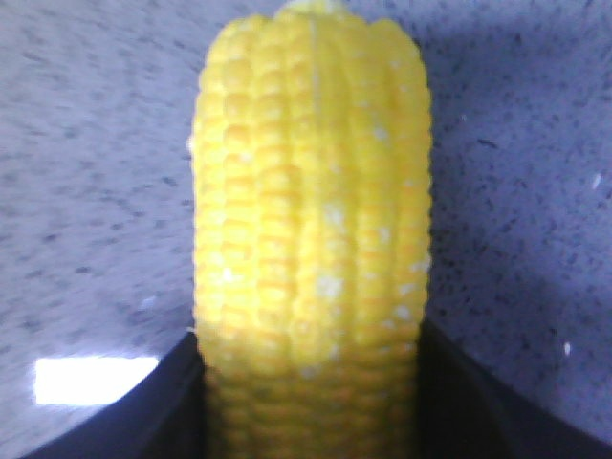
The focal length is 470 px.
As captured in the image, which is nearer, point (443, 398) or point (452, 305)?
point (443, 398)

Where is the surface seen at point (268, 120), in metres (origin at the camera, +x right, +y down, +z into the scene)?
(-0.006, -0.017, 0.081)

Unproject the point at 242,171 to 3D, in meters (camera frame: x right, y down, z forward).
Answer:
(-0.011, -0.008, 0.083)

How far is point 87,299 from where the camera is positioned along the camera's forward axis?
144 mm

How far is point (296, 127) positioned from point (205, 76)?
0.082 feet

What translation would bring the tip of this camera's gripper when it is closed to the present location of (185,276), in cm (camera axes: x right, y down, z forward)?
(-3.9, -1.4, 2.7)

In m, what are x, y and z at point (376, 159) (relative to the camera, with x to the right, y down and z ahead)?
(0.013, -0.010, 0.082)

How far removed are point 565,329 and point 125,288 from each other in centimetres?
13.2

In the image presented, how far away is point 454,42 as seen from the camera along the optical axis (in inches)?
5.65

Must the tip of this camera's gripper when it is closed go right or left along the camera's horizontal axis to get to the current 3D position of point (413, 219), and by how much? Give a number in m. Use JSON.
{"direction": "right", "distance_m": 0.017}

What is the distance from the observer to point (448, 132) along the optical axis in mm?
143

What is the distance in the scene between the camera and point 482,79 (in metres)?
0.143

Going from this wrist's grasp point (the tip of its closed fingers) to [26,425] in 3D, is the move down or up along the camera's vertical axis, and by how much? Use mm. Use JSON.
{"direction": "down", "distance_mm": 31}

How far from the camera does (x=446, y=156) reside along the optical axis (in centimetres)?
14.3

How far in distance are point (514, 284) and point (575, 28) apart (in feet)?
0.260

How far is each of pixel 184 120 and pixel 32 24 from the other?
0.055 metres

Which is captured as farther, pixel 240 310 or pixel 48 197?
pixel 48 197

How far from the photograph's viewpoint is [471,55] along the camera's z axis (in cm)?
14.3

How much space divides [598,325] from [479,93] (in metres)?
0.078

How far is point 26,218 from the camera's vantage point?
145 mm

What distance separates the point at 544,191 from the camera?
0.467ft

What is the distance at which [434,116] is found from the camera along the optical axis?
14.3cm

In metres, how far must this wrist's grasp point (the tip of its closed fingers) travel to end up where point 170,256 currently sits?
0.055

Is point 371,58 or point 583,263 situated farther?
point 583,263
